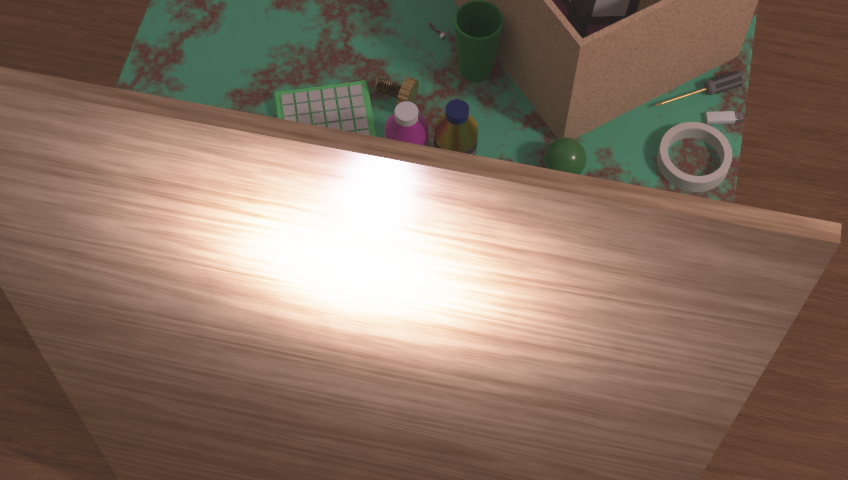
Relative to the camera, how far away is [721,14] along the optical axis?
173.1 cm

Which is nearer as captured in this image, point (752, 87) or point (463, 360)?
point (463, 360)

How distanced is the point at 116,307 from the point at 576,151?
62.1cm

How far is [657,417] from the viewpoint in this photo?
1.516 metres

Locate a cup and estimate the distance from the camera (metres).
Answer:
(472,48), 1.759 metres

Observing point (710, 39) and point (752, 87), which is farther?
point (752, 87)

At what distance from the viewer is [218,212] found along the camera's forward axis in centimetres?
130.6

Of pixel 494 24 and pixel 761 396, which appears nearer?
pixel 494 24

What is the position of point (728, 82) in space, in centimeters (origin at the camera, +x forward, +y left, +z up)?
(181.7, -42.3, 21.9)

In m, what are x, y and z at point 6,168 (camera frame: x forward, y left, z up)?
(1.322, 0.421, 0.072)

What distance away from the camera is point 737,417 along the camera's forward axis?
249.0 cm

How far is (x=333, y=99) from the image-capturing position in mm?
1802

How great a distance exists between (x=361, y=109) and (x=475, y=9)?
20.6 centimetres

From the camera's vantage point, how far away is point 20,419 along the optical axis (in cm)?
247.5

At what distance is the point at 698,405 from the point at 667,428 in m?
0.086

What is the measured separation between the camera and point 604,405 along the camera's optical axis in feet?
4.982

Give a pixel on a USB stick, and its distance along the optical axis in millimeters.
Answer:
[723,117], 1802 millimeters

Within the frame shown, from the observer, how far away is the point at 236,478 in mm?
2088

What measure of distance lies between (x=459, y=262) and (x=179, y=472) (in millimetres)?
1008
